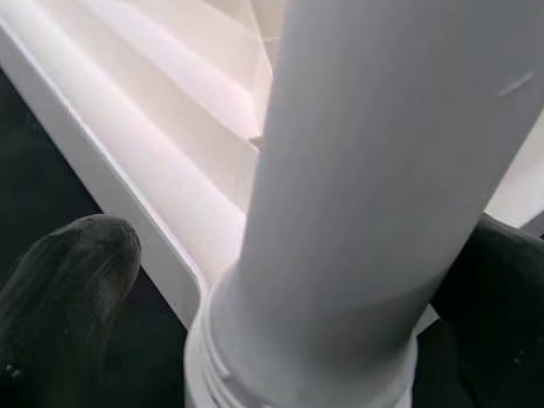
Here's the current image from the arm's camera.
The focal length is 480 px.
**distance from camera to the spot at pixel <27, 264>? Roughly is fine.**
0.07 m

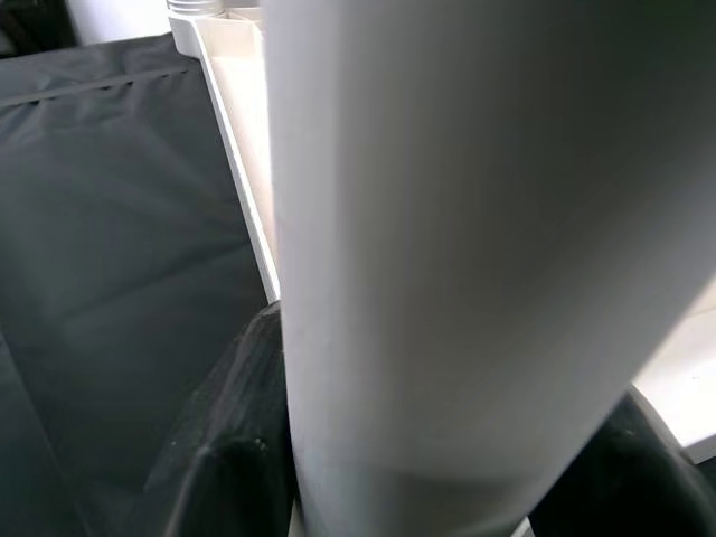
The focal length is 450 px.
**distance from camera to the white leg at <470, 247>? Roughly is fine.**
0.05 m

